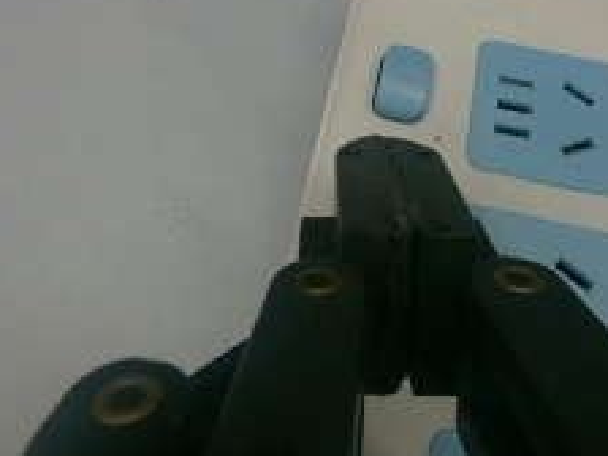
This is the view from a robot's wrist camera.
How wide do my fingers need to spread to hold the blue switch at x=403, y=82 (cm)? Roughly is fine.
1cm
Checking: how far is the white power strip at x=495, y=4 from my camera right now (cm)? Roughly is fine.
14cm
distance from the white power strip at x=495, y=4 to the blue switch at x=403, y=82 (cm)? Roughly is fine.
3cm
